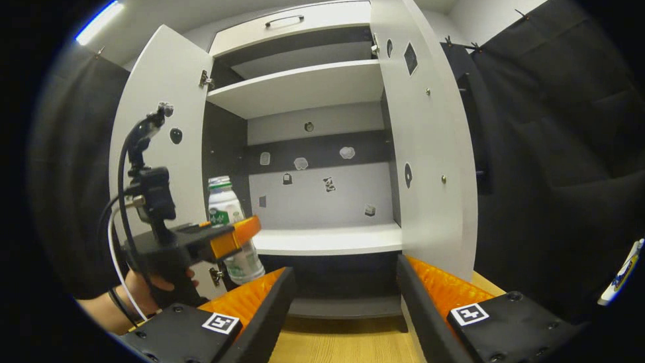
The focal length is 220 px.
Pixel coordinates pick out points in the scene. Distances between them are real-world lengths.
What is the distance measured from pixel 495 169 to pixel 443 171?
0.92 m

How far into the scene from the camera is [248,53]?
0.51 m

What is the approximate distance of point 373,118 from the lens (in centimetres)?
68.9

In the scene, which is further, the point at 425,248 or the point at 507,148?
the point at 507,148

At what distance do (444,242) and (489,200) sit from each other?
0.90 metres

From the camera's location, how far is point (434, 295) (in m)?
0.09

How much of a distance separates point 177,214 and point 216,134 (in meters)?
0.30

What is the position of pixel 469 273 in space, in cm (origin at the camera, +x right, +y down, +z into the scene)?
(12.6, 9.4, 13.6)

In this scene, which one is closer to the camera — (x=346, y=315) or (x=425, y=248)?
(x=425, y=248)

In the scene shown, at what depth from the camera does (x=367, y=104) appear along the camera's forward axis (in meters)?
0.69

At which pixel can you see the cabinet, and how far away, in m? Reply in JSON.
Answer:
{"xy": [312, 152], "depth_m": 0.728}

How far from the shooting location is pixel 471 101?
2.607 feet

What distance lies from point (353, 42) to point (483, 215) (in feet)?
3.25

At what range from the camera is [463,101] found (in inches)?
31.88

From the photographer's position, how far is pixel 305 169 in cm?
73.3

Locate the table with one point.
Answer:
(364,356)

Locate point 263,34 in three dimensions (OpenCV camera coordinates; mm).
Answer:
(-178, -467, 447)

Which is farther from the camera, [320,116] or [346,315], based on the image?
[320,116]

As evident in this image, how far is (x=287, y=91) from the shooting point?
0.53 meters
